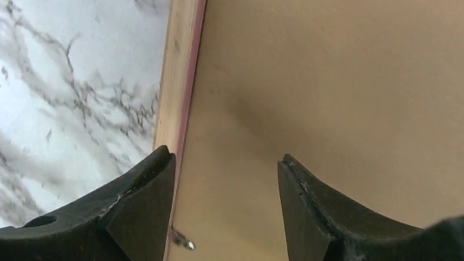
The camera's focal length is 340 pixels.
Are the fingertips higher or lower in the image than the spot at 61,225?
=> higher
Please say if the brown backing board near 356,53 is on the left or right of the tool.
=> right
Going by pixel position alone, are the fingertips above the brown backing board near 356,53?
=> no
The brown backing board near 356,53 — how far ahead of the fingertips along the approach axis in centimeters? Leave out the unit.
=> 5
